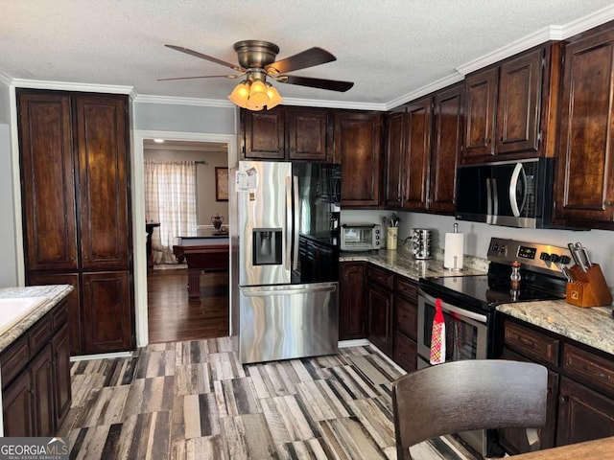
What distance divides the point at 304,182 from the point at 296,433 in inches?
79.5

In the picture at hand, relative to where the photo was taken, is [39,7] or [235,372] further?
[235,372]

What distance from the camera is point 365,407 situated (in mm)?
2930

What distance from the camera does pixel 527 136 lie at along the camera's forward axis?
7.84 ft

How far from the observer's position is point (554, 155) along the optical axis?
2.29 meters

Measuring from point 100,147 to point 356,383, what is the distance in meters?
2.97

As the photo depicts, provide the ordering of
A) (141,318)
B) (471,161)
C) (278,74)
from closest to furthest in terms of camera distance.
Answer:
1. (278,74)
2. (471,161)
3. (141,318)

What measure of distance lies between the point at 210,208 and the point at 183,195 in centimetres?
58

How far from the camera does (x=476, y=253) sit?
341 centimetres

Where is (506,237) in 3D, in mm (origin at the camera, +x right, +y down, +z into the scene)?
(1498, 54, 3080)

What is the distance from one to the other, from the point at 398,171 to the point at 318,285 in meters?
1.34

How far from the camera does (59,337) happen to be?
7.91 feet

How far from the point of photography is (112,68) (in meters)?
3.00

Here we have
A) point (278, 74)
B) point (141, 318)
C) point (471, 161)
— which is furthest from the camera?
point (141, 318)

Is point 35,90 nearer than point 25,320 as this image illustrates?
No

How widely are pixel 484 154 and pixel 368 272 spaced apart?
5.41 ft

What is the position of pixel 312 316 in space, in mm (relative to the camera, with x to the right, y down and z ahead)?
(49, 802, 3779)

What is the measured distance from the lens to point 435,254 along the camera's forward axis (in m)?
3.93

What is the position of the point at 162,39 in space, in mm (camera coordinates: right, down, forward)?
(-852, -1123, 2414)

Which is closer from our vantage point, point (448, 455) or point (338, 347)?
point (448, 455)

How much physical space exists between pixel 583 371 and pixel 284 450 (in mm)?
1640

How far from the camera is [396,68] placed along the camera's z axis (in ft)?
9.78

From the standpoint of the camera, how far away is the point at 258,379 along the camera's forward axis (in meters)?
3.39
